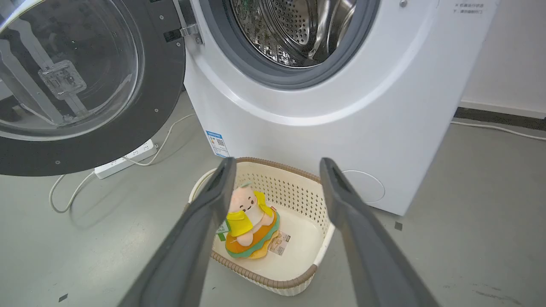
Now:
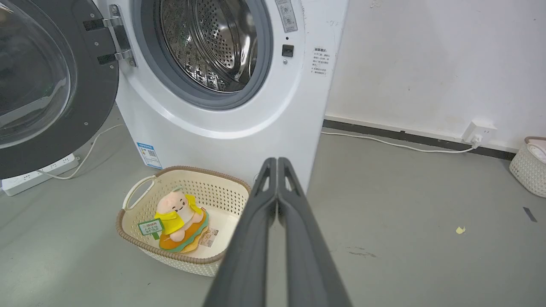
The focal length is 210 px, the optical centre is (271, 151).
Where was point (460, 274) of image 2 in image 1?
out of view
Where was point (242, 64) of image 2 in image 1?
[318, 39]
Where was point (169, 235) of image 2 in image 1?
[235, 237]
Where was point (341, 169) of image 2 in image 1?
[453, 168]
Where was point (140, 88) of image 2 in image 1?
[207, 69]
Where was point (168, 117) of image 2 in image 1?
[237, 101]
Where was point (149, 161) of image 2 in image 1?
[218, 151]
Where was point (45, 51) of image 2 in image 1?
[109, 29]
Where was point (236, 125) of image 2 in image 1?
[317, 108]
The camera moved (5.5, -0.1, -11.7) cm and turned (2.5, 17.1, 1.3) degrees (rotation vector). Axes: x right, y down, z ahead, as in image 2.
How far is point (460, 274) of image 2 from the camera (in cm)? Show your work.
Same point in image 1: out of view, so can't triangulate
Depth ≈ 54.5 cm
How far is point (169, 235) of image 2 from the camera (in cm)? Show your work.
Same point in image 1: (235, 237)
Lens distortion: small
Without the rotation = (235, 237) rotated by (-2.5, -17.1, -1.3) degrees = (166, 259)
Parallax in y = 259 − 235 = 24 px
Pixels from centre = 259 − 151 = 108 px
Depth = (focal length × move down − pixels from centre × move ahead) ÷ parallax = (210 × (-0.1) − 108 × (-11.7)) ÷ 24 = (-21 − (-1263.6)) ÷ 24 = 1242.6 ÷ 24 = 51.8 cm
